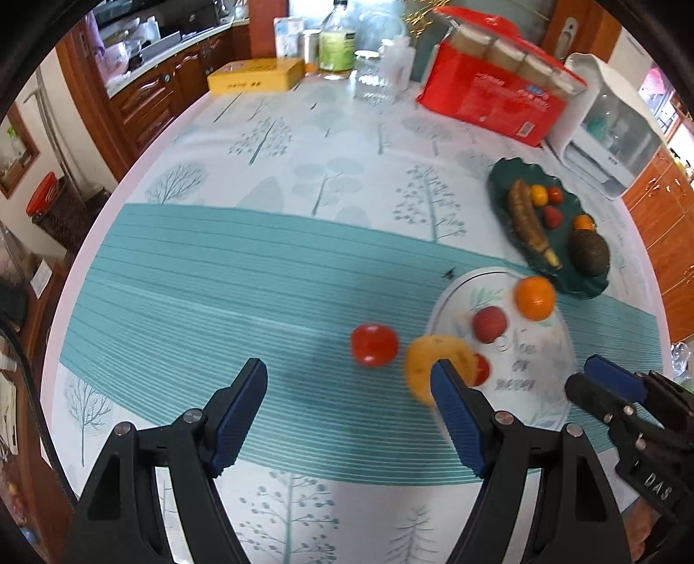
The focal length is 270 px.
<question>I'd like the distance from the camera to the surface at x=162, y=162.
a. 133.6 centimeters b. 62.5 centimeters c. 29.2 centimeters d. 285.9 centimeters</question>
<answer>c</answer>
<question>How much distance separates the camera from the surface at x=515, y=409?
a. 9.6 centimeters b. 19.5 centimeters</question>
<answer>b</answer>
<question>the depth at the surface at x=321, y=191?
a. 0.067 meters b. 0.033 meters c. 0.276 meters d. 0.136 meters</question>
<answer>c</answer>
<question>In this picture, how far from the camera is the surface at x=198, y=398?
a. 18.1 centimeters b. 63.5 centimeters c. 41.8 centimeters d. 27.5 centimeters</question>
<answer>a</answer>
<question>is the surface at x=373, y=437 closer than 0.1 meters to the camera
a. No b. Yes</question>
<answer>a</answer>
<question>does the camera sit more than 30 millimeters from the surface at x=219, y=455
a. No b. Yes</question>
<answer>b</answer>
